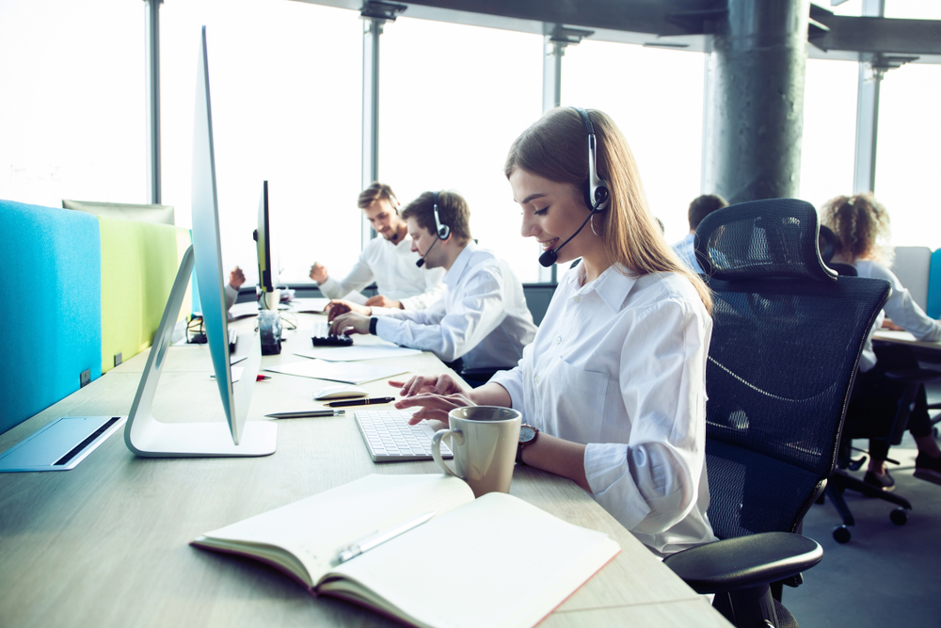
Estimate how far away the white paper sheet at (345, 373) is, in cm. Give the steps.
Edge pixels: (274, 366), (401, 374)
True span across the view ~ 32.9 cm
Apparent span = sqrt((401 - 274)**2 + (374 - 366)**2) = 127 px
Focal length ~ 590 px
Distance from the camera = focal length * true span / apparent span = 590 * 32.9 / 127 = 152.8 cm
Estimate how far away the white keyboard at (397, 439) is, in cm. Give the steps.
Edge pixels: (354, 411), (452, 457)
True span across the view ~ 17.3 cm
Apparent span = sqrt((452 - 354)**2 + (457 - 411)**2) = 108 px
Distance from the camera = focal length * true span / apparent span = 590 * 17.3 / 108 = 94.5 cm
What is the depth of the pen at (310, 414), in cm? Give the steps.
Edge pixels: (265, 416), (345, 411)
True span across the view ~ 14.7 cm
Apparent span = sqrt((345 - 265)**2 + (416 - 411)**2) = 80 px
Distance from the camera = focal length * true span / apparent span = 590 * 14.7 / 80 = 108.4 cm
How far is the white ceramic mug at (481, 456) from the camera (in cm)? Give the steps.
Edge pixels: (475, 405), (475, 497)
True span across the view ~ 11.0 cm
Apparent span = 497 - 405 = 92 px
Distance from the camera = focal length * true span / apparent span = 590 * 11.0 / 92 = 70.5 cm
